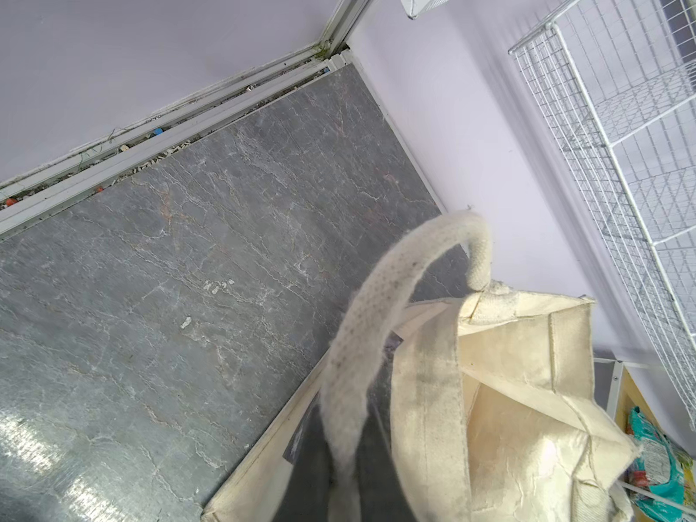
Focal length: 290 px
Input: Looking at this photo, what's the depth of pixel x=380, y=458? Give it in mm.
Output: 67 mm
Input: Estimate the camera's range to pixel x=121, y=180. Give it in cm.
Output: 33.0 cm
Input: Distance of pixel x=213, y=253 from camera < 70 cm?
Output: yes
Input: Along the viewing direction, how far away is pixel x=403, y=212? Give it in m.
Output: 0.557 m
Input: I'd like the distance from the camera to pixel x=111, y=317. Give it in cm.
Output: 30.8 cm
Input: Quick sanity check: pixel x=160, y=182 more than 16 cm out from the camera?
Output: yes
